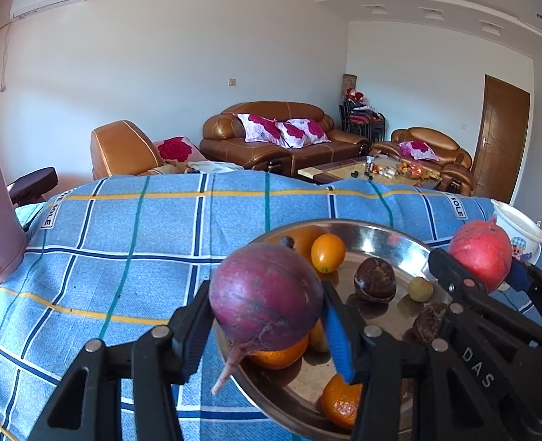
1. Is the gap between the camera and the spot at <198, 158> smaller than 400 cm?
Yes.
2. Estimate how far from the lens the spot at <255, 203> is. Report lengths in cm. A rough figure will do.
27 cm.
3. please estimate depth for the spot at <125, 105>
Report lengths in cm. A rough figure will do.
176 cm.
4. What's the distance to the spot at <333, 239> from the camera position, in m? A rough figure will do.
0.24 m.
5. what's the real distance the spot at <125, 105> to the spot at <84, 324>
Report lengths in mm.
2340 mm.
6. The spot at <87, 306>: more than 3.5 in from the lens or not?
Yes.
